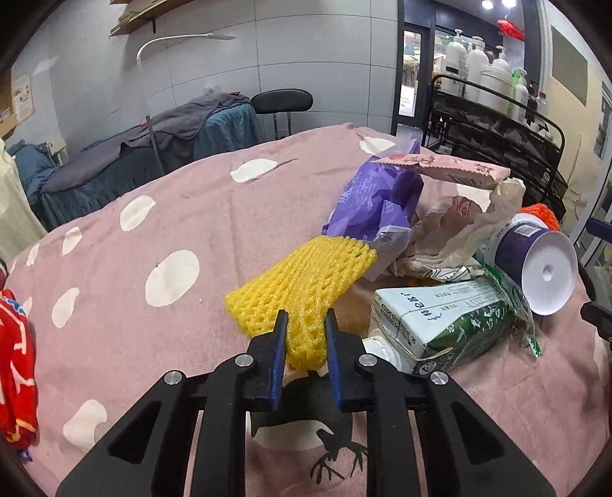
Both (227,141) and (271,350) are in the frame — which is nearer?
(271,350)

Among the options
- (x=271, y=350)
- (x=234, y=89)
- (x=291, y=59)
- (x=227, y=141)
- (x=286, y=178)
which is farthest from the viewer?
(x=234, y=89)

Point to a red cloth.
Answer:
(15, 363)

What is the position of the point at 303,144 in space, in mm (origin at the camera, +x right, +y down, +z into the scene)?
(-5, -181, 350)

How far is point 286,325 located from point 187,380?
5.3 centimetres

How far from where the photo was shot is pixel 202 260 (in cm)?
21.6

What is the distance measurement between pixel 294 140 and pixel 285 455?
402 millimetres

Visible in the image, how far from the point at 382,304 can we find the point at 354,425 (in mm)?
70

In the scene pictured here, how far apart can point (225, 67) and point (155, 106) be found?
1.935 ft

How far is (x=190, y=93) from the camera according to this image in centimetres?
105.2

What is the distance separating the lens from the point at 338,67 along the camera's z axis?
917mm

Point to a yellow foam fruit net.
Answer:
(302, 279)

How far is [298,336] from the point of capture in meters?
0.103

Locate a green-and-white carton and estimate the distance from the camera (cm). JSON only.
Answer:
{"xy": [440, 317], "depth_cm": 10.2}

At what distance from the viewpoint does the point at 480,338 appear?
0.105 meters

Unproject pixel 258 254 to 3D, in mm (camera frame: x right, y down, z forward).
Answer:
(-44, -2, 211)

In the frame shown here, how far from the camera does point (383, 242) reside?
0.540ft

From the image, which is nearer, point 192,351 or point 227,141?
point 192,351

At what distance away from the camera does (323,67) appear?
926 millimetres

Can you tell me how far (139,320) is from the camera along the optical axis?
17.3 centimetres
